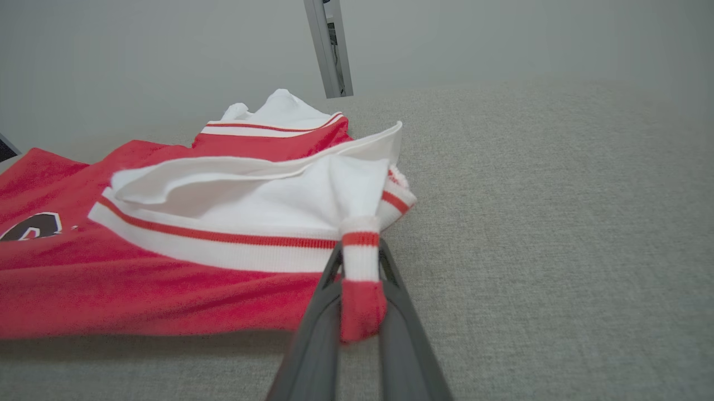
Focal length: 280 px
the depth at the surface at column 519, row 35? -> approximately 54.6 centimetres
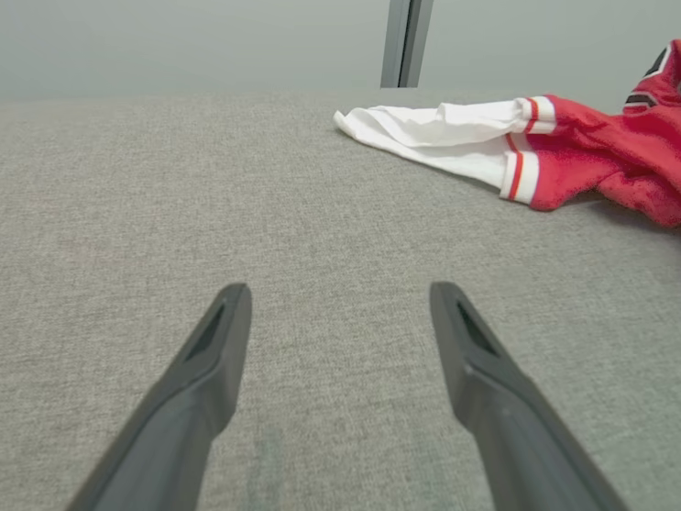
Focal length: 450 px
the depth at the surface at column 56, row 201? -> approximately 22.4 centimetres
